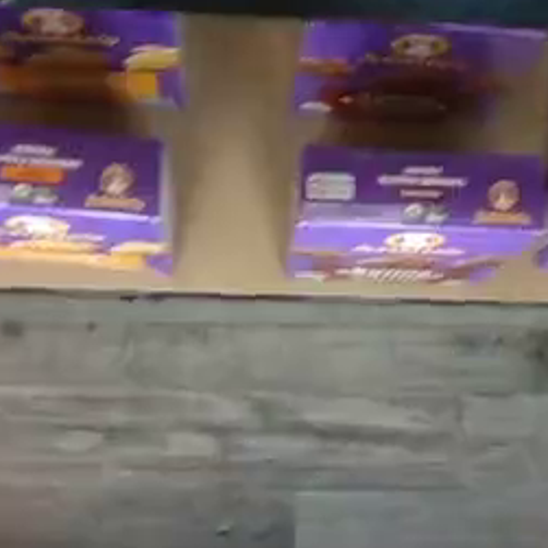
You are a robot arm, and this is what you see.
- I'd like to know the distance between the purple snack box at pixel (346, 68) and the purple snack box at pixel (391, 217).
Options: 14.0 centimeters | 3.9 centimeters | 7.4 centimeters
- 14.0 centimeters
